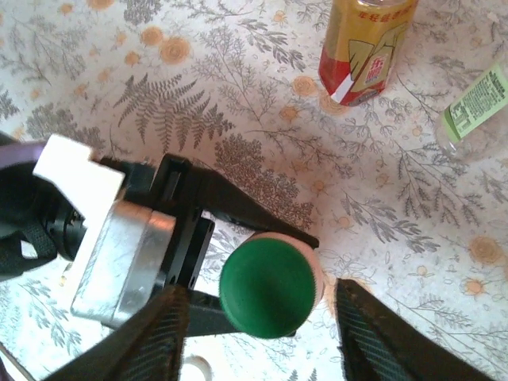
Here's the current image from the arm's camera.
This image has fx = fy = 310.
- Tallying items from right to left across the image, does the bottle located at 366,32 get tallied before the green cap located at 267,287?
= yes
- If a wiper moved rightward across the whole photo, which would it pass later, the green cap located at 267,287 or the bottle located at 366,32?
= the bottle
